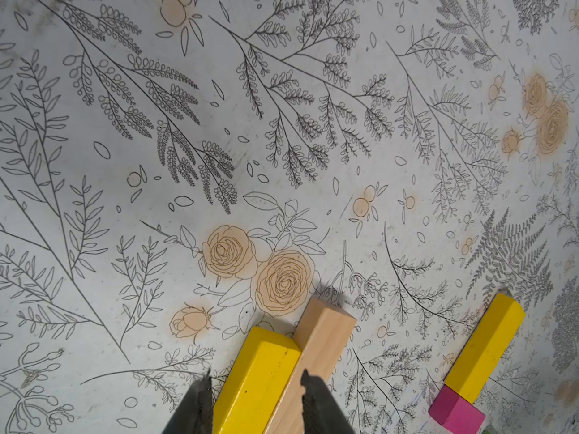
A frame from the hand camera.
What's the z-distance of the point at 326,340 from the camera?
18.5cm
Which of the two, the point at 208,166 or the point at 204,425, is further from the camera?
the point at 208,166
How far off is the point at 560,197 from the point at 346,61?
27.2cm
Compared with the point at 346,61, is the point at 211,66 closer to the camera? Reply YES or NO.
YES
